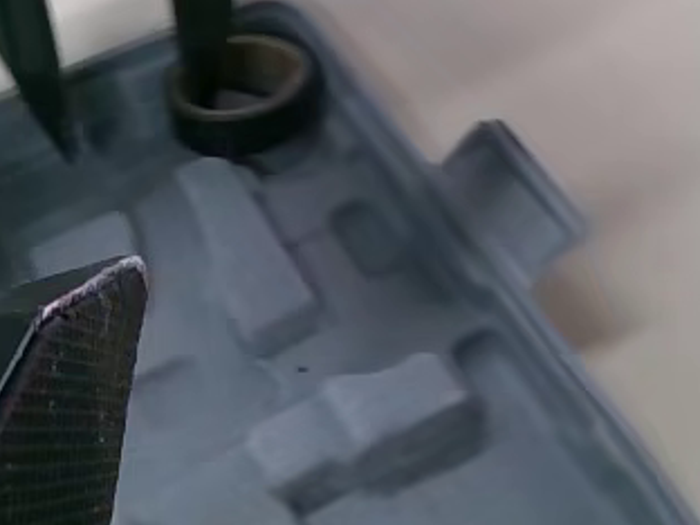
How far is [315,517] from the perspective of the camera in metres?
0.195

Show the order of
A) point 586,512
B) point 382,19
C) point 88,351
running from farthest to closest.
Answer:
1. point 382,19
2. point 586,512
3. point 88,351

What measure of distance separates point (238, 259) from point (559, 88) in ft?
0.354

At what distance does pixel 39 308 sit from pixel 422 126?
0.608 ft

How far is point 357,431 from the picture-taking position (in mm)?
197

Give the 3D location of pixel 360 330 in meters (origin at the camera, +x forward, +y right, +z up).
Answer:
(0.215, 0.002, -0.016)

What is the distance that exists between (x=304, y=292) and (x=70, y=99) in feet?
0.277

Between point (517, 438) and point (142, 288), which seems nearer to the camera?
point (142, 288)

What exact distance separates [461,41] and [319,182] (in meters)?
0.068

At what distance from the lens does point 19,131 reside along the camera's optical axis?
0.241m

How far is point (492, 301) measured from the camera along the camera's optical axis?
209 millimetres

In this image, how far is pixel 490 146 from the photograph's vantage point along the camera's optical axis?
0.719 ft

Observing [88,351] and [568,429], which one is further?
[568,429]

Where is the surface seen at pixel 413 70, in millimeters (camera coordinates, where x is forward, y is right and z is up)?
(261, 18, 57)

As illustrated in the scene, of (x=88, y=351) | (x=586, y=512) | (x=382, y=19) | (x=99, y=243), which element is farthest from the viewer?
(x=382, y=19)

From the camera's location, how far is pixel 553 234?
0.689ft

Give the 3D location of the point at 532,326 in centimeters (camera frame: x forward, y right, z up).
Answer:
(20.3, 4.1, -1.4)

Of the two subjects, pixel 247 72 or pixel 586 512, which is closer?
pixel 586 512

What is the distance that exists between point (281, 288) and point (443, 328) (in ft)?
0.132

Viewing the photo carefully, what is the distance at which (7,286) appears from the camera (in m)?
0.224

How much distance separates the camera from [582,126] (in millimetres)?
249

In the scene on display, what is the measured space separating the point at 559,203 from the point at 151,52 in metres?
0.120

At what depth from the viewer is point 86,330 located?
84 millimetres
